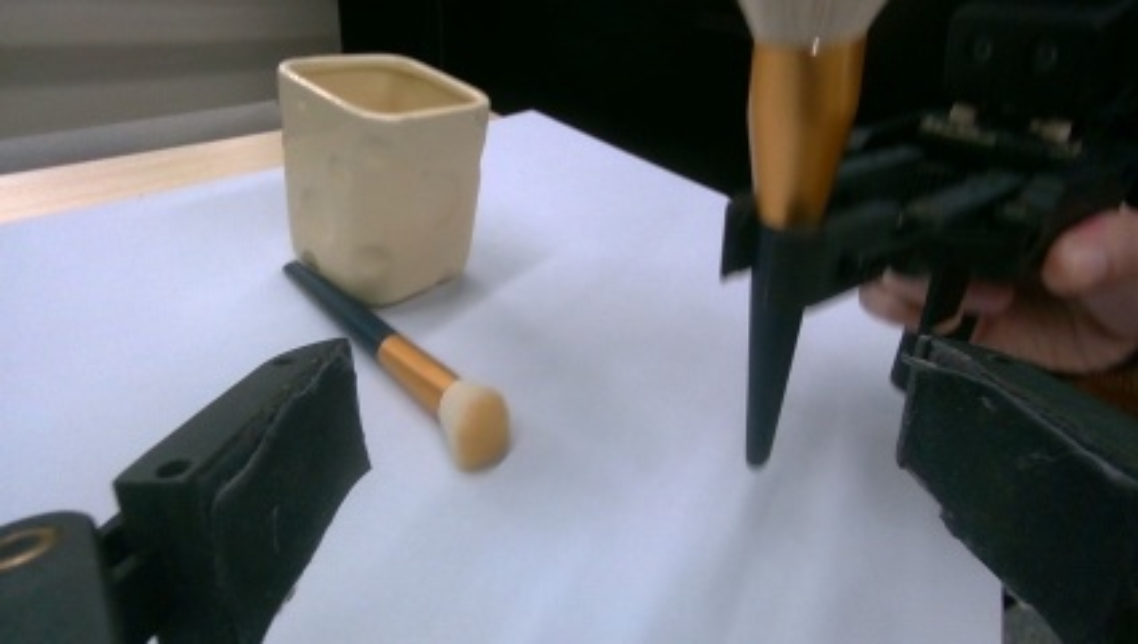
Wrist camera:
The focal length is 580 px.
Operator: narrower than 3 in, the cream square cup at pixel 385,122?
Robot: No.
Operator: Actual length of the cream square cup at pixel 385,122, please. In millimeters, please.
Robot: About 136 mm.
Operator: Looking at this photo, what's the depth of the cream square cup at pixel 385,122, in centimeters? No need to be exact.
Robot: About 25 cm.
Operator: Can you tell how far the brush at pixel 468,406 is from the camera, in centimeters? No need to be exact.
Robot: About 25 cm.
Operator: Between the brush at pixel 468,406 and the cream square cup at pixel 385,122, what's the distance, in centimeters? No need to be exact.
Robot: About 13 cm.
